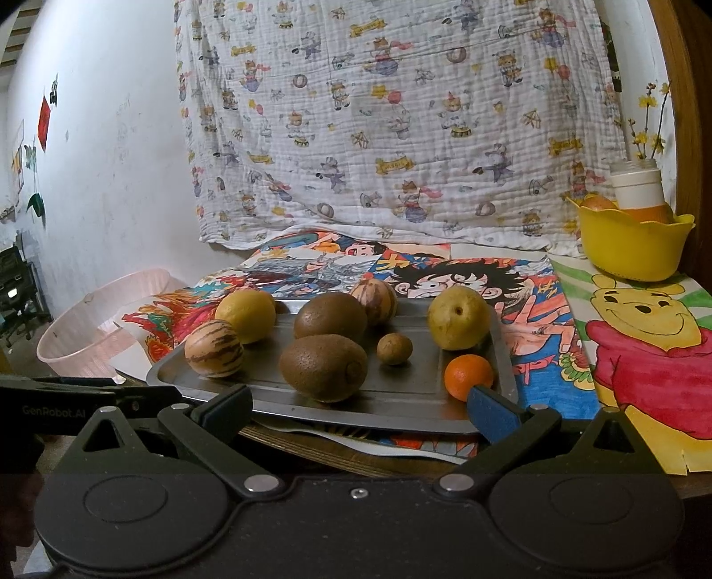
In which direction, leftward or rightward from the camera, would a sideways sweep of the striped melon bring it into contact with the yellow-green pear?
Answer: rightward
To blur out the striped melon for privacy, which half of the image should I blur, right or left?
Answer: left
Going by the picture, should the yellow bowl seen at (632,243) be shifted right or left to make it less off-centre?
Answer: left
